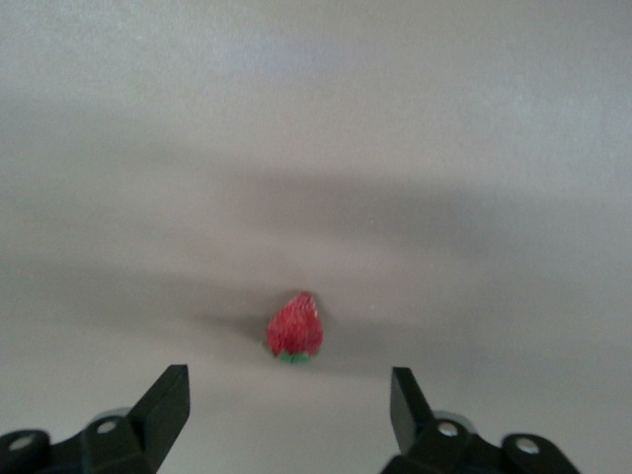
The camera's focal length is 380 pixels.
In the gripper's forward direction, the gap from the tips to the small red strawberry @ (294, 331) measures 1.5 inches.
